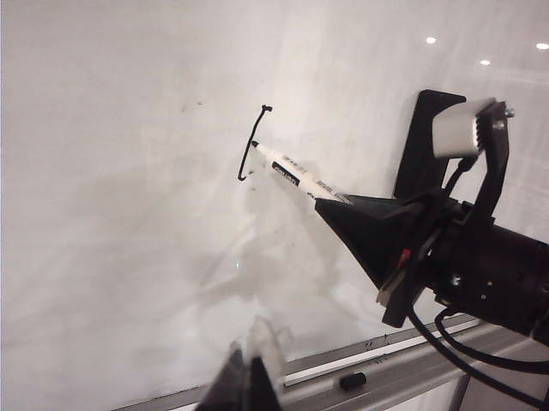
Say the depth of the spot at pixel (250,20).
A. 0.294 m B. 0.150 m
A

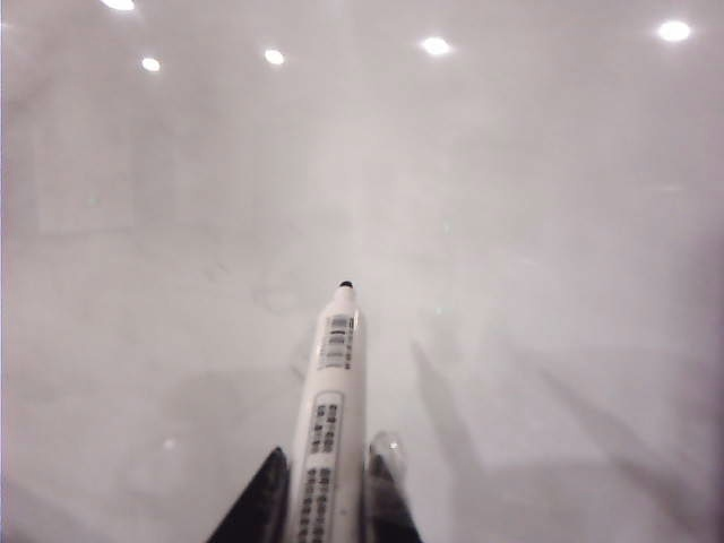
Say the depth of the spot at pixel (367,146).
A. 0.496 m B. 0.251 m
B

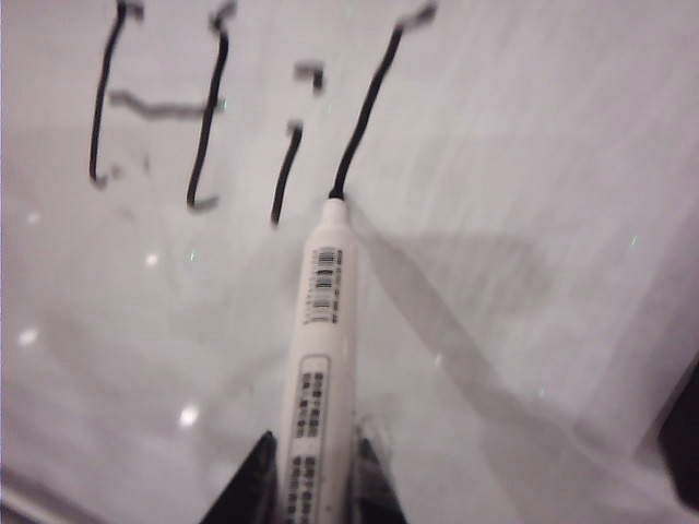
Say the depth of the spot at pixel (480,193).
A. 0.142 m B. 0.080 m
A

